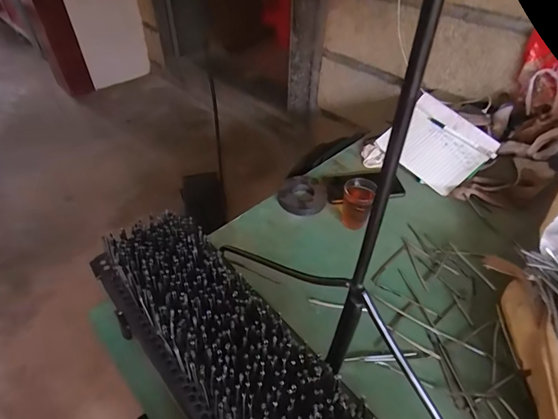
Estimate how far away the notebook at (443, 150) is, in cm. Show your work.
Endpoints: (416, 102), (494, 156)
True size ≈ 20.9 cm
Size in the image = √((494 - 416)² + (156 - 102)²) = 95 px
Focal length ≈ 360 px
Distance = focal length × true size / size in the image = 360 × 20.9 / 95 = 79.2 cm
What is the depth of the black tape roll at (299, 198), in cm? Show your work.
Endpoints: (276, 196), (327, 195)
True size ≈ 10.0 cm
Size in the image = √((327 - 276)² + (196 - 195)²) = 51 px
Distance = focal length × true size / size in the image = 360 × 10.0 / 51 = 70.6 cm
